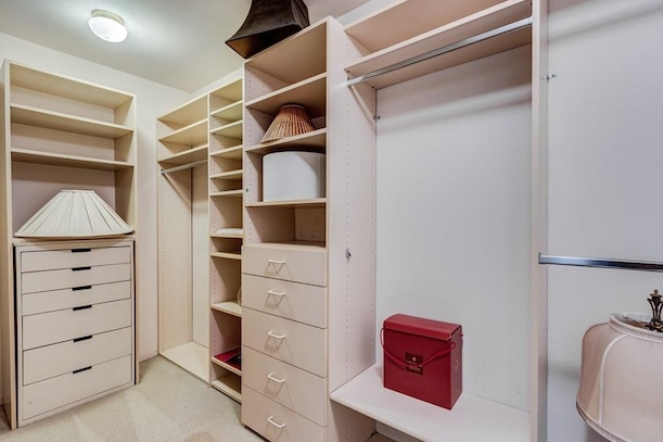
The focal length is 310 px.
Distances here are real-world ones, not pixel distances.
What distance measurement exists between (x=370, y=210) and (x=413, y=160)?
1.17ft

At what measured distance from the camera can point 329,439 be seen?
1.50 metres

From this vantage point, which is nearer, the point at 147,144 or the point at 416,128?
the point at 416,128

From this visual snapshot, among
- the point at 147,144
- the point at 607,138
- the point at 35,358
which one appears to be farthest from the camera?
the point at 147,144

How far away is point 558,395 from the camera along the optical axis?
1.23 meters

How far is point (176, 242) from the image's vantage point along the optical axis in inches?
119

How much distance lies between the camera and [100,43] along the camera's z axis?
7.56 feet

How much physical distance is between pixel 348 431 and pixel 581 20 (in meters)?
2.10

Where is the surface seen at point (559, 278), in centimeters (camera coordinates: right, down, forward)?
(90, 23, 122)

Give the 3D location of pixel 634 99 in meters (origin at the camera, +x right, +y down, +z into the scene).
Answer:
(1.07, -0.43, 1.08)

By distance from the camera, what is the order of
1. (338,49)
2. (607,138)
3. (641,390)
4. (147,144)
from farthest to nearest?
1. (147,144)
2. (338,49)
3. (607,138)
4. (641,390)

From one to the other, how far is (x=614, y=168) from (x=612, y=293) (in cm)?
46

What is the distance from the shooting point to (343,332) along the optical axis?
1575 millimetres

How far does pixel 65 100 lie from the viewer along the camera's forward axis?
246cm

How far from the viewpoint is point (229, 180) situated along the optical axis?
2607mm

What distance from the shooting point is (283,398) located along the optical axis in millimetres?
1656

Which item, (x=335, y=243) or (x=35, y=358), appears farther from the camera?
(x=35, y=358)

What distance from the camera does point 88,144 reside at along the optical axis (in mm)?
2571

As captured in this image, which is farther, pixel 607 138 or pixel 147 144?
pixel 147 144

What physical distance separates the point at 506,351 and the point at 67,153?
10.6ft

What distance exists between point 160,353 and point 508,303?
2.98 metres

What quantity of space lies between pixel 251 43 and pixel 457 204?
1399mm

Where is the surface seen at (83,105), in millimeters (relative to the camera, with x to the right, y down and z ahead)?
(-1986, -922, 2547)
